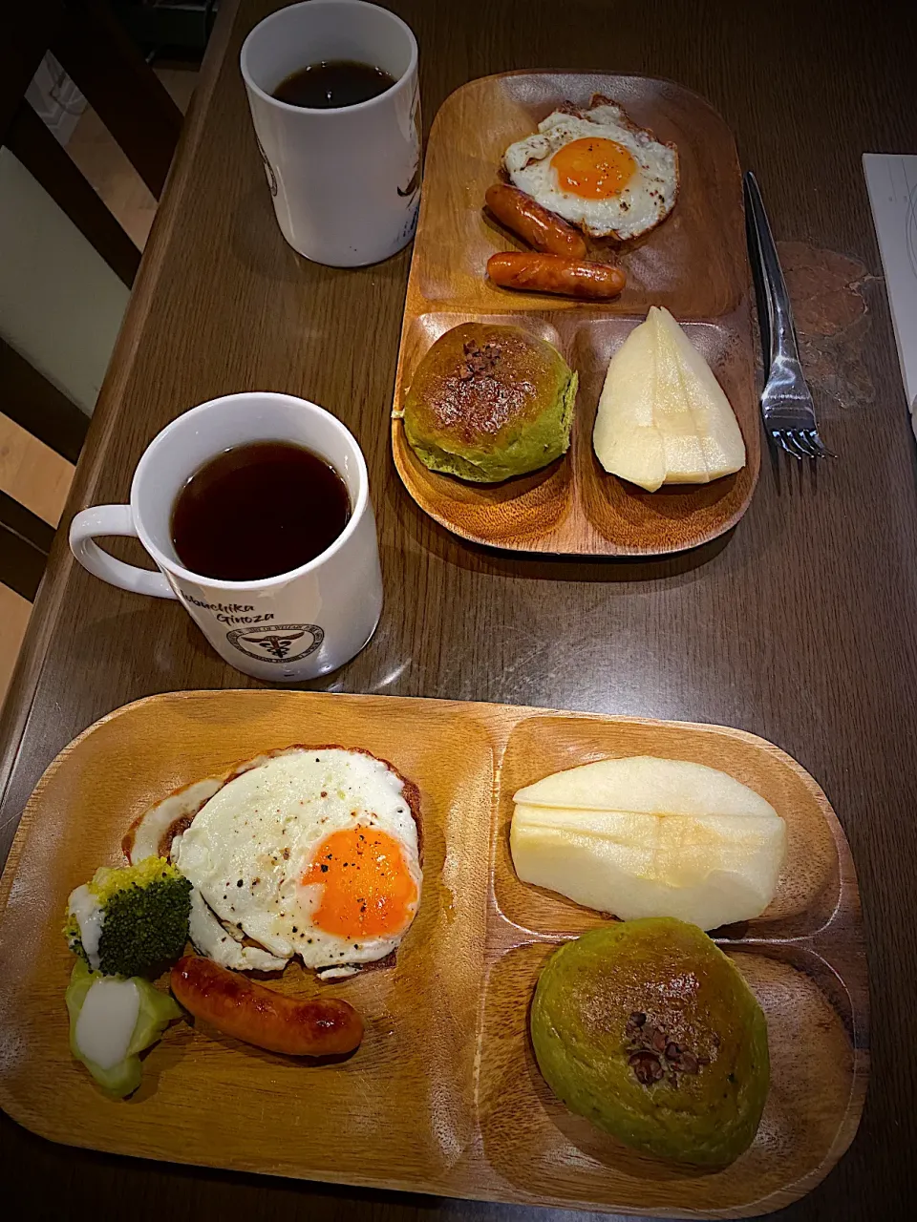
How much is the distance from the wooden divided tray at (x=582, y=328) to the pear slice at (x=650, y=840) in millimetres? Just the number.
259
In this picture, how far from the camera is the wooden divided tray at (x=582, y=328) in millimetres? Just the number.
568
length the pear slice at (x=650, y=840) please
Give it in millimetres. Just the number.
103
